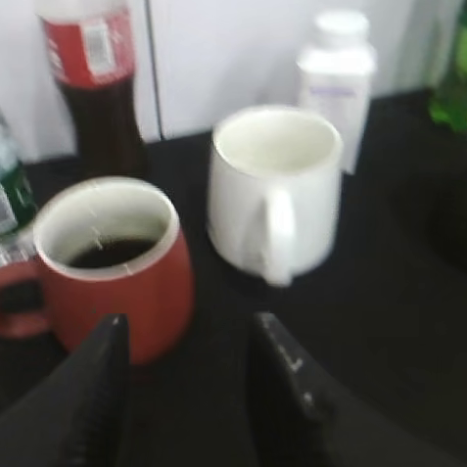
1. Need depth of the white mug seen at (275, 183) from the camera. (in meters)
0.278
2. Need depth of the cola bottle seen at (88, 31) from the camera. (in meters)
0.311
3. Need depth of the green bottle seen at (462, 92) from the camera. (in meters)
0.426
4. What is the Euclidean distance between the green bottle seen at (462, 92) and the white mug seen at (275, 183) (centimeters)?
26.0
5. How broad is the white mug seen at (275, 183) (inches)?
3.3
